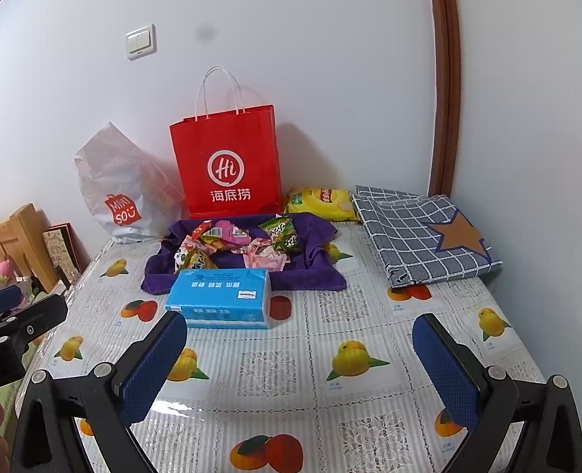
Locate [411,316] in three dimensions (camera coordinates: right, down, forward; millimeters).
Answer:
(191, 127, 378)

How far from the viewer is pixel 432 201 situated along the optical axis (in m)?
0.629

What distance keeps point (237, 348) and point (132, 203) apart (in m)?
0.434

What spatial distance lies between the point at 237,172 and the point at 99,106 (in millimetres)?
503

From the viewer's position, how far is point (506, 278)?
0.428 metres

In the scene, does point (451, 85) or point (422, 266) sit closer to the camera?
point (422, 266)

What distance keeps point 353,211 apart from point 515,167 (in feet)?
1.299

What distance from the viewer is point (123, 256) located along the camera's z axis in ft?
1.886

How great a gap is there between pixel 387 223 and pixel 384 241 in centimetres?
9.2

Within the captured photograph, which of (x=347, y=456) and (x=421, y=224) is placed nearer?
(x=347, y=456)

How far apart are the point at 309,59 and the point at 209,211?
450 millimetres

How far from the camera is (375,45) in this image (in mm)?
524

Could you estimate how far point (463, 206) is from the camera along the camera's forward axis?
611 mm

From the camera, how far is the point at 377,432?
0.779 feet

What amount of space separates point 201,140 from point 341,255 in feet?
1.260

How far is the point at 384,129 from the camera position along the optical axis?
645 millimetres

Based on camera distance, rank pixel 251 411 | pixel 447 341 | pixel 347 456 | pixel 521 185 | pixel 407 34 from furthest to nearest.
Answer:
pixel 407 34 > pixel 521 185 > pixel 251 411 > pixel 347 456 > pixel 447 341

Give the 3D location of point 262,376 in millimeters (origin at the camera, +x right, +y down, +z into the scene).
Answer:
(-40, 186, 318)

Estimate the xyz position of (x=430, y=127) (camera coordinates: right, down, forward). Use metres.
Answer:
(0.395, -0.312, 0.636)

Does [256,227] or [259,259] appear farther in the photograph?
[256,227]

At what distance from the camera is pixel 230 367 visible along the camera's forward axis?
33.4 cm

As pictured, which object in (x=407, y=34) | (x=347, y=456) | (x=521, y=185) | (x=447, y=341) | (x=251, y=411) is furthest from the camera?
(x=407, y=34)

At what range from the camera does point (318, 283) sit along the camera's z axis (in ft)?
1.477
